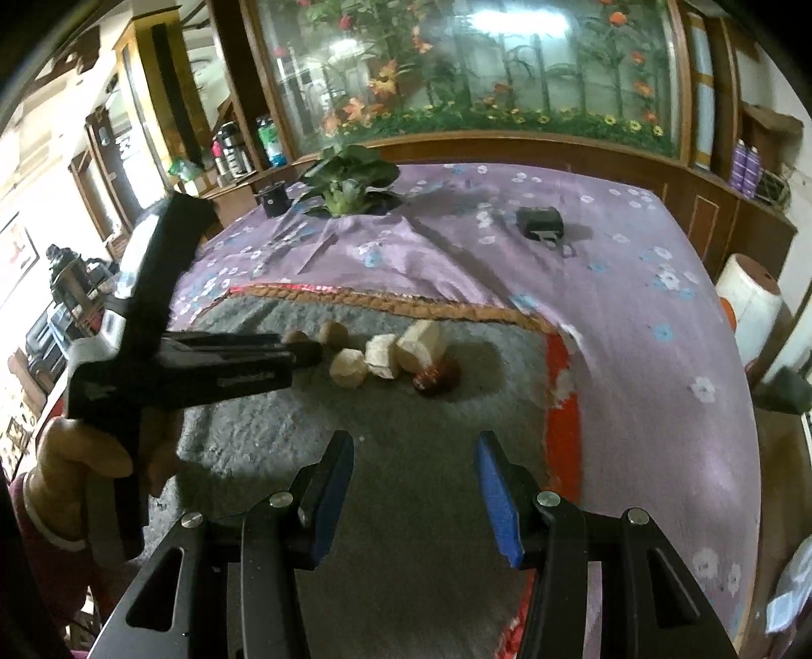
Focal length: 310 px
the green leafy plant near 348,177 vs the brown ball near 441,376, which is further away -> The green leafy plant
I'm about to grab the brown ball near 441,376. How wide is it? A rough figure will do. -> 2 centimetres
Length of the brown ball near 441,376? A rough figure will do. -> 3 centimetres
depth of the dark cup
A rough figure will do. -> 53 centimetres
